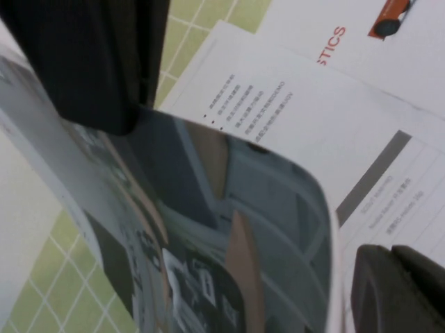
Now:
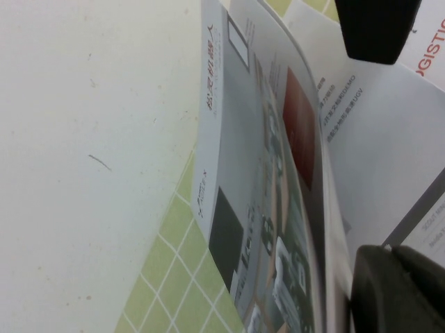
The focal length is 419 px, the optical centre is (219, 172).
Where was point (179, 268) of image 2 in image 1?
[72, 273]
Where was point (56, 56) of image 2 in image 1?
out of view
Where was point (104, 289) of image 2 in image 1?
out of view
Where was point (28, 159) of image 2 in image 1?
out of view
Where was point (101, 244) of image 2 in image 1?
out of view
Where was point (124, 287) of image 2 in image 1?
[9, 293]
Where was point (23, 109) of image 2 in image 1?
out of view
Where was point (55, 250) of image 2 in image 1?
out of view
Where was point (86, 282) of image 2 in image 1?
out of view
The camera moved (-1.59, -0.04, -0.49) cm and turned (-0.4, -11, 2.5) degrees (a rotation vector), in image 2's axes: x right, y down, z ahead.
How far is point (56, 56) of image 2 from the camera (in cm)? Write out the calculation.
Same point in image 1: out of view, so can't triangulate
Estimated depth ≈ 34.9 cm
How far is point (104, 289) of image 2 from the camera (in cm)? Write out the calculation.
Same point in image 1: out of view, so can't triangulate
Estimated depth ≈ 47.0 cm
